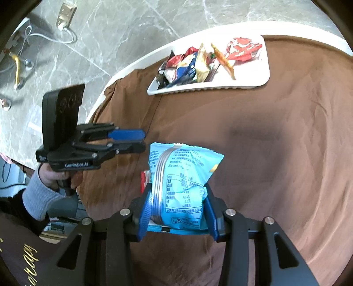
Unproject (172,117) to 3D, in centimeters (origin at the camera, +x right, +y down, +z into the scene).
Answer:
(-0.8, -6.9, 26.2)

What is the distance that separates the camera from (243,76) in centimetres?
19.8

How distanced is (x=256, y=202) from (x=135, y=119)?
32.6 cm

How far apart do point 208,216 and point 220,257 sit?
0.100 meters

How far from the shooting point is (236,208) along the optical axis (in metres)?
0.141

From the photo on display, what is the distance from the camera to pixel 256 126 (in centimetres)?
16.1

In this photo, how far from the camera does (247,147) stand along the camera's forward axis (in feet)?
0.523

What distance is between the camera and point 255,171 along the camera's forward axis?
14.4cm

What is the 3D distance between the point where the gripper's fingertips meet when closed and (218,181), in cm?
6.6

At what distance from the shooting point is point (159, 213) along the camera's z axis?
9.7 centimetres

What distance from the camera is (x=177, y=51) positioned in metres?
0.333

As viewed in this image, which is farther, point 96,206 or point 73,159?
point 96,206

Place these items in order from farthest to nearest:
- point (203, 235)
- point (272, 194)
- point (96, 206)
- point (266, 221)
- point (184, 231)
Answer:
point (96, 206) > point (203, 235) > point (272, 194) > point (184, 231) > point (266, 221)

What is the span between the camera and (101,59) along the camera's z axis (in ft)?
1.445

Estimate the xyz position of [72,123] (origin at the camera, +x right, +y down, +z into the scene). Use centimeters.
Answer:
(-15.9, -4.3, 15.6)

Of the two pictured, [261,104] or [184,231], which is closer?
[184,231]

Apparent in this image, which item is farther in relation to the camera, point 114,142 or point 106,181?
point 106,181

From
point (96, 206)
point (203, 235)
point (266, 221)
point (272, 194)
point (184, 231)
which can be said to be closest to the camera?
point (266, 221)

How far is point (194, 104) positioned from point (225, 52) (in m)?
0.184

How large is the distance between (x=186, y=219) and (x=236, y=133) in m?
0.137

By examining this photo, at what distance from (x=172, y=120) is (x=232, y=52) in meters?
0.180

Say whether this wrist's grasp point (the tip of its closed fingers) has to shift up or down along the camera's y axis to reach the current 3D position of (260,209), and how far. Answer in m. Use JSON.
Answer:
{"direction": "down", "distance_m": 0.031}

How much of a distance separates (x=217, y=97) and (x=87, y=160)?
0.221 meters

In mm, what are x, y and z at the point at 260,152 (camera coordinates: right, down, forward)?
(107, 1, 148)

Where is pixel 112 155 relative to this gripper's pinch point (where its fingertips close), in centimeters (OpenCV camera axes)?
(-8.3, -3.1, 2.9)

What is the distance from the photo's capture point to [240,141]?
0.169 meters

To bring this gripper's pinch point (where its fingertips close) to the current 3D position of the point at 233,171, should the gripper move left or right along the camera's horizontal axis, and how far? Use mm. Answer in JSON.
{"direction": "right", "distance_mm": 72}
